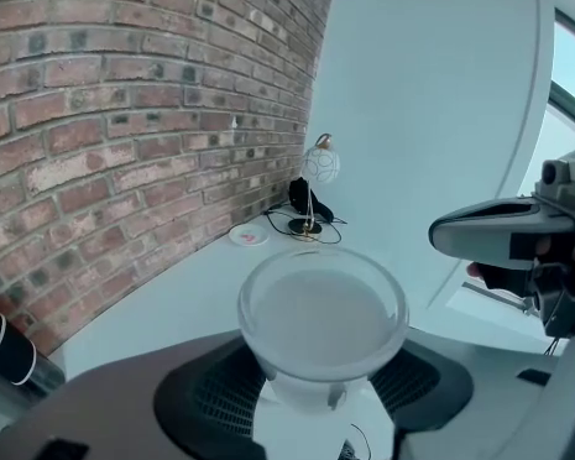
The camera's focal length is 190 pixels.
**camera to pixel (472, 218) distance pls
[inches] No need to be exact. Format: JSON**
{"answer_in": 3}

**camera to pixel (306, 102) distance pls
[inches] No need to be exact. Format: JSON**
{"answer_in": 33}

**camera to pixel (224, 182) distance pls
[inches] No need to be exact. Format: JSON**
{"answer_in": 24}

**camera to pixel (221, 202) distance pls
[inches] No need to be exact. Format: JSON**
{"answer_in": 25}

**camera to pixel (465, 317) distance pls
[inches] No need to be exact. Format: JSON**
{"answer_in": 32}

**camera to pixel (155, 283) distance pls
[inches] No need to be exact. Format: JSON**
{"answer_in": 19}

